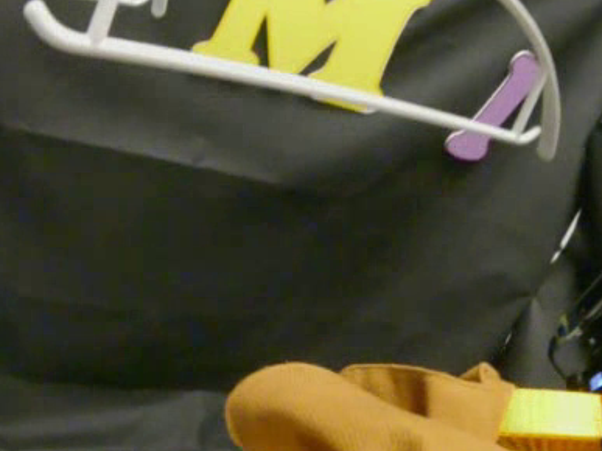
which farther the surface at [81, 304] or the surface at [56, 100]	The surface at [81, 304]
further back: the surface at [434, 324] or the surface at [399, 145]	The surface at [434, 324]
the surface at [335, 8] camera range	68.9 centimetres
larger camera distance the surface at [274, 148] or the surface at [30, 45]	The surface at [274, 148]
